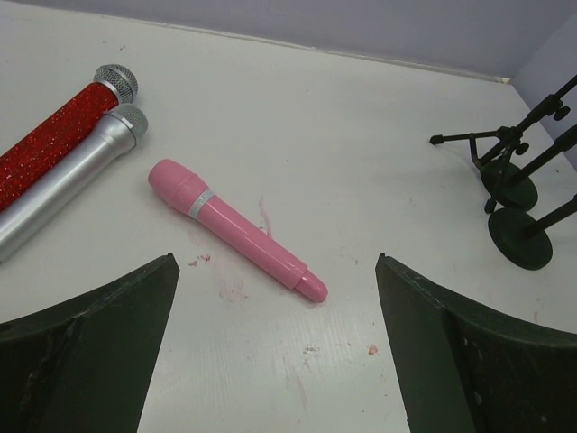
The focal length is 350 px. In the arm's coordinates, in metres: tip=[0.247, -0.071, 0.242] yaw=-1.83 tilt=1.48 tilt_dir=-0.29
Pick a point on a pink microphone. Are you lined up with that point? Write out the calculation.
Pink microphone: pixel (178, 187)
Where the gripper would land if lowered straight down: (211, 373)
Offset right in the image ~ -0.060 m
Offset up in the image ~ 0.172 m
Image right, in the arm's axes = (cos(yaw), sin(yaw)) = (cos(-1.83), sin(-1.83)) = (-0.256, -0.967)
Image up, in the arm's axes = (-sin(yaw), cos(yaw)) = (0.967, -0.256)
Move = offset right * image right + offset up * image up = -0.060 * (-0.256, -0.967) + 0.172 * (0.967, -0.256) = (0.182, 0.014) m
New position = tip + move = (0.247, -0.071) + (0.182, 0.014) = (0.429, -0.057) m
Length of the move = sqrt(0.182**2 + 0.014**2) = 0.183 m
Lined up (within 0.02 m)? 0.183 >= 0.02, so no
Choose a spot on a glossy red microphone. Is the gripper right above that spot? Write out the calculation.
Glossy red microphone: pixel (63, 131)
Where the gripper would land if lowered straight down: (211, 373)
Offset right in the image ~ -0.187 m
Offset up in the image ~ 0.218 m
Image right, in the arm's axes = (cos(yaw), sin(yaw)) = (cos(-1.83), sin(-1.83)) = (-0.256, -0.967)
Image up, in the arm's axes = (-sin(yaw), cos(yaw)) = (0.967, -0.256)
Move = offset right * image right + offset up * image up = -0.187 * (-0.256, -0.967) + 0.218 * (0.967, -0.256) = (0.259, 0.125) m
New position = tip + move = (0.247, -0.071) + (0.259, 0.125) = (0.506, 0.054) m
Length of the move = sqrt(0.259**2 + 0.125**2) = 0.288 m
Lined up (within 0.02 m)? 0.288 >= 0.02, so no
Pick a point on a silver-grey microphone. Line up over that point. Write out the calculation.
Silver-grey microphone: pixel (117, 133)
Where the gripper would land if lowered straight down: (211, 373)
Offset right in the image ~ -0.137 m
Offset up in the image ~ 0.233 m
Image right, in the arm's axes = (cos(yaw), sin(yaw)) = (cos(-1.83), sin(-1.83)) = (-0.256, -0.967)
Image up, in the arm's axes = (-sin(yaw), cos(yaw)) = (0.967, -0.256)
Move = offset right * image right + offset up * image up = -0.137 * (-0.256, -0.967) + 0.233 * (0.967, -0.256) = (0.260, 0.073) m
New position = tip + move = (0.247, -0.071) + (0.260, 0.073) = (0.507, 0.002) m
Length of the move = sqrt(0.260**2 + 0.073**2) = 0.270 m
Lined up before the move (within 0.02 m)? 0.270 >= 0.02, so no
